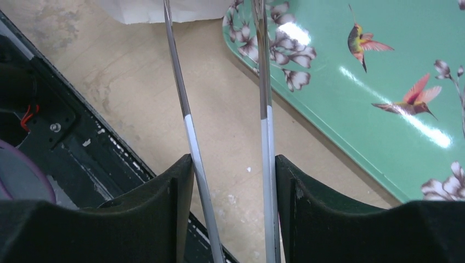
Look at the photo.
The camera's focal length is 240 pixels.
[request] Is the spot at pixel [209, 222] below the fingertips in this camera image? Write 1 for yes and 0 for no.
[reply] 1
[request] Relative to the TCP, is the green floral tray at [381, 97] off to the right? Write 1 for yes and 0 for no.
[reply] 1
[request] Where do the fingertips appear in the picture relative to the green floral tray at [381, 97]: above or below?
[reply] below
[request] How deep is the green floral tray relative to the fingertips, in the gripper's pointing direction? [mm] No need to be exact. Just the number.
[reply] 123
